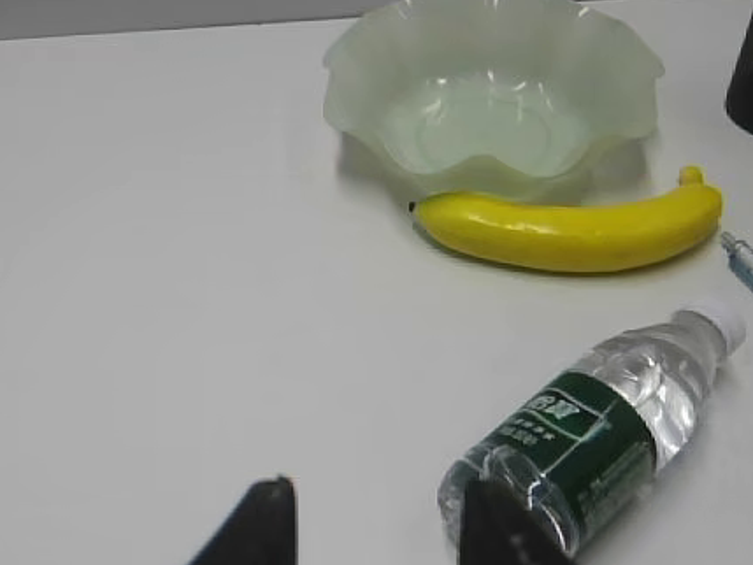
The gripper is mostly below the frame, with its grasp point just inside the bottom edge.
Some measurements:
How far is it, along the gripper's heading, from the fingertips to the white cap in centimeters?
29.8 centimeters.
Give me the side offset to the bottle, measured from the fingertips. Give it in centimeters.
Right: 9.0 centimeters.
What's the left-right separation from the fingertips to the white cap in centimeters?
Right: 16.9 centimeters.
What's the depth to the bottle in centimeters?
34.4 centimeters.
